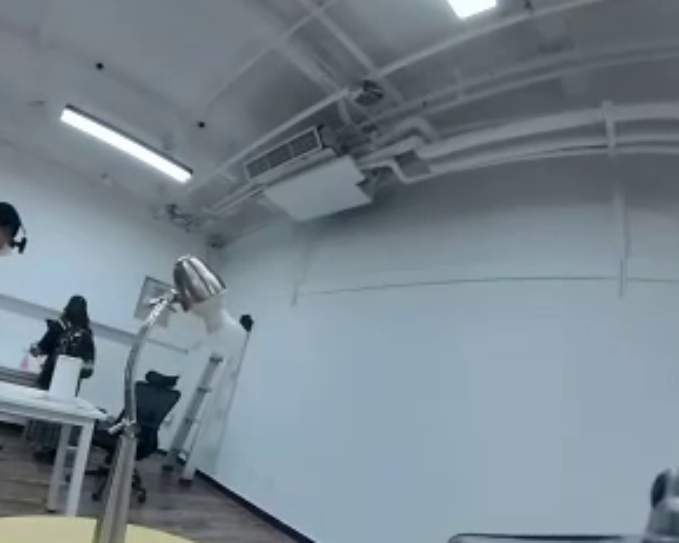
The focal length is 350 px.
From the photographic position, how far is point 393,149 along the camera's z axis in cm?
269.8

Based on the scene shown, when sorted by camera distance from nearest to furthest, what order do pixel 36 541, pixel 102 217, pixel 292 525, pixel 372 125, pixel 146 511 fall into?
pixel 36 541 → pixel 146 511 → pixel 292 525 → pixel 372 125 → pixel 102 217

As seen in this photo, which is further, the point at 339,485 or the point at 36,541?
the point at 339,485

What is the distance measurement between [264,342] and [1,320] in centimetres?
299.1

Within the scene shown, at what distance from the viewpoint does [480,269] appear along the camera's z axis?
253.7 cm

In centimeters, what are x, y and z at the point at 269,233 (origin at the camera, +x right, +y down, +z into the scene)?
(-83.4, -47.5, 440.4)

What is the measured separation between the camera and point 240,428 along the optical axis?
10.587ft

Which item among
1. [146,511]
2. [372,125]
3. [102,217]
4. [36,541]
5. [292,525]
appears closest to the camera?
[36,541]

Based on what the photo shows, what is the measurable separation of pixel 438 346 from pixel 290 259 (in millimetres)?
2013

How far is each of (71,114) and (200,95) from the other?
1.11 meters

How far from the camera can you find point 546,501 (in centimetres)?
157.2

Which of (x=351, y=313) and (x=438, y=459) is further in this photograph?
(x=351, y=313)

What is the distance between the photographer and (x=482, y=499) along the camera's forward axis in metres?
1.76

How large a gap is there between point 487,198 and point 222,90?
2.25 m

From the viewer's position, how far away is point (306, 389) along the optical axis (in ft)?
9.70

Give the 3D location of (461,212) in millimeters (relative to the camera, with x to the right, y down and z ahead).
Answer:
(928, -471, 2862)

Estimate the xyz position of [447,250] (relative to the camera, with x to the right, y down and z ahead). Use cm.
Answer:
(80.1, -17.6, 277.4)

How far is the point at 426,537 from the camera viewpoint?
5.900 feet

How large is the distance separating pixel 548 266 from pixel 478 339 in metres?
0.65

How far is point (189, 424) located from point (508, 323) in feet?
10.61

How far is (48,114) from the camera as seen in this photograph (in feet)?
10.12

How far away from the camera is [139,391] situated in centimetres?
274.4
